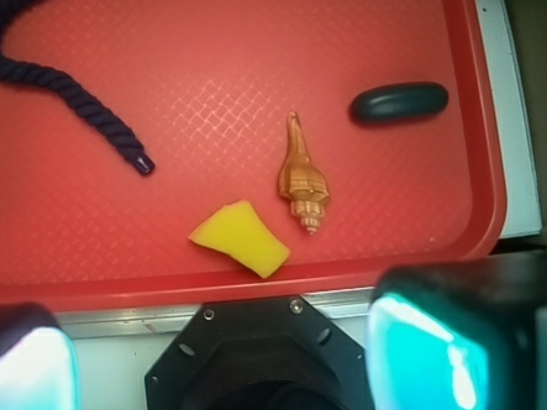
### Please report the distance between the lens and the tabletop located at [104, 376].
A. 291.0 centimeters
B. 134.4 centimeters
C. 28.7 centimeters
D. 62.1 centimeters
C

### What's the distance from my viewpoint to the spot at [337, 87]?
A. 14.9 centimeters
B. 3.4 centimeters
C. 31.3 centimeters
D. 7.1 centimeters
C

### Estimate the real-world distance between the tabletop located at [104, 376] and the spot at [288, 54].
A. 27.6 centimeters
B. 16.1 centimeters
A

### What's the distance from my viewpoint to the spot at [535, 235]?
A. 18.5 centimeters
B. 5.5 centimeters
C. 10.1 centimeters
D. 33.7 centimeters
D

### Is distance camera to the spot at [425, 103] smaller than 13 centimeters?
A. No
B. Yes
A

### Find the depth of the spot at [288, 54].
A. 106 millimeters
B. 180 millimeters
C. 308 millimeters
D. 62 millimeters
C

